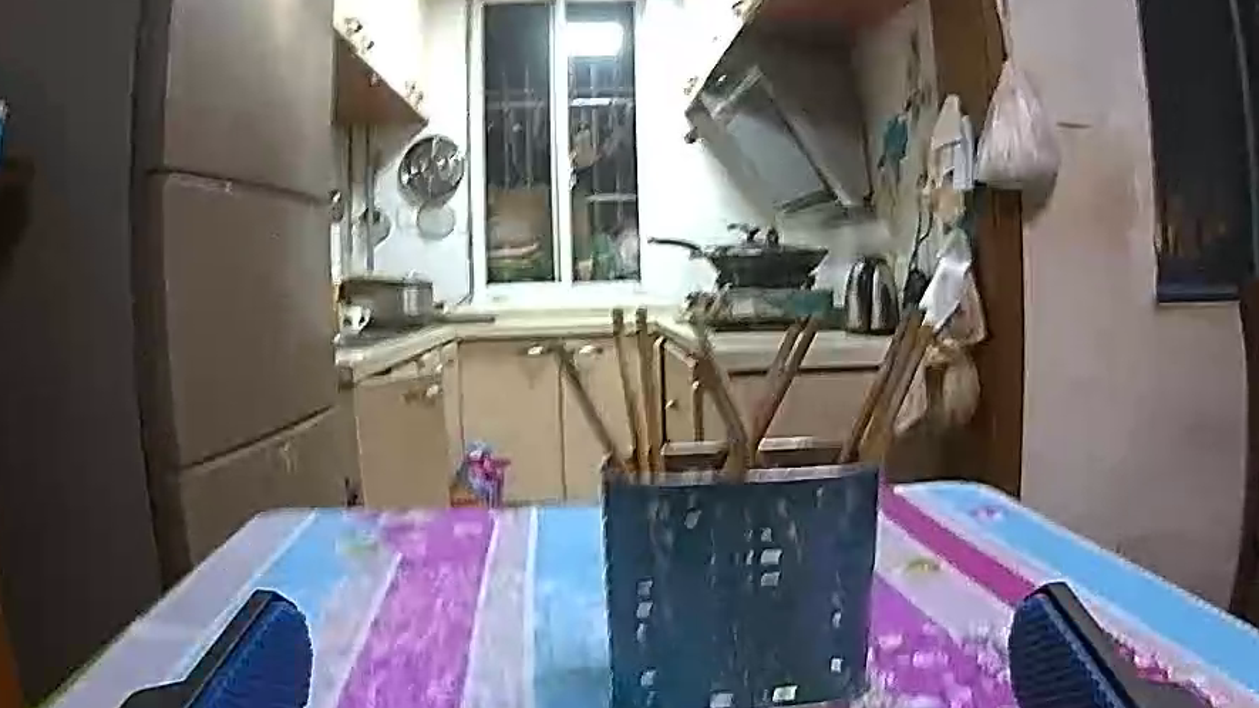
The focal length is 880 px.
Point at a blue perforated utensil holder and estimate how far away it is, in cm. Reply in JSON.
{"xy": [733, 586], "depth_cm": 43.3}
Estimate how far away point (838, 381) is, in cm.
190.4
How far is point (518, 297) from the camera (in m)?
3.77
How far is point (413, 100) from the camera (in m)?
3.18
